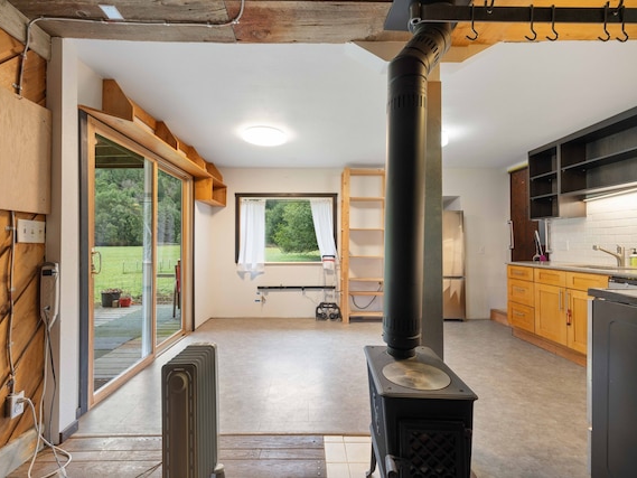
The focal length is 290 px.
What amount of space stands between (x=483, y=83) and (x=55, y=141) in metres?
2.96

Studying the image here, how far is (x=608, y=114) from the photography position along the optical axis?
3004 mm

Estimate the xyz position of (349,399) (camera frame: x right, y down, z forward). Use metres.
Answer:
(0.23, 1.22, 2.27)

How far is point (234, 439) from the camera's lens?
1.75 m

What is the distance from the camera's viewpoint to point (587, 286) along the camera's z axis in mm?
2913

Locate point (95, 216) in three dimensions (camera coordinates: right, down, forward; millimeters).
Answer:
(-1696, -170, 2161)

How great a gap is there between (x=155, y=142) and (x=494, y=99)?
3.02 metres

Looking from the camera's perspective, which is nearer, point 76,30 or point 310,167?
point 76,30

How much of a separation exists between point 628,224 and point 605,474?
299cm

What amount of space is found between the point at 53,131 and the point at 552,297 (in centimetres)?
454

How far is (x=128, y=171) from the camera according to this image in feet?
8.69

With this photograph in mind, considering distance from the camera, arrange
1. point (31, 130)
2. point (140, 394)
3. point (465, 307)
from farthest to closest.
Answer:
point (465, 307)
point (140, 394)
point (31, 130)

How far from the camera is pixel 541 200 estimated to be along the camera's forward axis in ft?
13.2

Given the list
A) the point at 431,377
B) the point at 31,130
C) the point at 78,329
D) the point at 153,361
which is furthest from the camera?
the point at 153,361

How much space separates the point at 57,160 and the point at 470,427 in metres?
2.41

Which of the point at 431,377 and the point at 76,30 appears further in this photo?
the point at 76,30

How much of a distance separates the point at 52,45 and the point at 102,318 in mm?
1923

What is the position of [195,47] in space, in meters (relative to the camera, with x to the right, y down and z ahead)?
(-0.78, -1.21, 1.82)

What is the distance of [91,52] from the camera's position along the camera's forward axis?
1.86 meters

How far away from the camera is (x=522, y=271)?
12.3 ft

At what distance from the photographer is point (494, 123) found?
3.15 metres

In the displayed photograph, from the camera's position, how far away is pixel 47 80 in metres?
1.65
